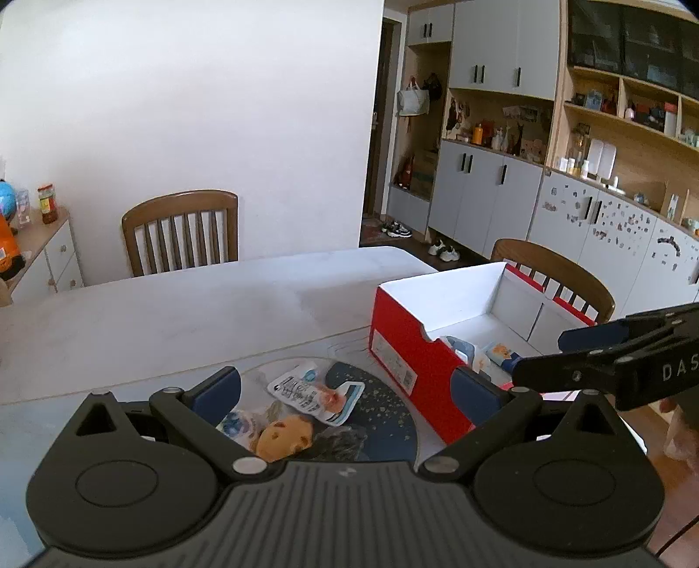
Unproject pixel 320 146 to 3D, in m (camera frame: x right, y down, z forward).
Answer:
(-0.120, -0.542, 1.158)

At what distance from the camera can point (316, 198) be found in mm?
1260

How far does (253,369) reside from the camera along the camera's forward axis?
0.431 meters

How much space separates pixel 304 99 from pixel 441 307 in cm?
94.4

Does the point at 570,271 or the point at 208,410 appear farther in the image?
the point at 570,271

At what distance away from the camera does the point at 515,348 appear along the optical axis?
1.653 ft

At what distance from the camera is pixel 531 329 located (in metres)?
0.511

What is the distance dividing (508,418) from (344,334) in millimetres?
453

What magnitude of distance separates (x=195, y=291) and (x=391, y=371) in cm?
40.5

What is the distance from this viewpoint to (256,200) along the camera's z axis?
1146 mm

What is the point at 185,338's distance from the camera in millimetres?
465

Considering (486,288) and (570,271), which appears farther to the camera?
(570,271)

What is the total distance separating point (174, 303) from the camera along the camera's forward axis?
54.1cm

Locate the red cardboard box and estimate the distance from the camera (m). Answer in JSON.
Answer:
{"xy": [411, 350], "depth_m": 0.373}

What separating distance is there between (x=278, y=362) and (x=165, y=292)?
309mm

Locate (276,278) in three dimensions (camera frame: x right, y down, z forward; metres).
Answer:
(-0.157, -0.018, 0.659)

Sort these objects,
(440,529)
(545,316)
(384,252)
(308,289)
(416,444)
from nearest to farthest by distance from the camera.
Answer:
(440,529) < (416,444) < (545,316) < (308,289) < (384,252)

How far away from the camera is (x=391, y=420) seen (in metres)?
0.360
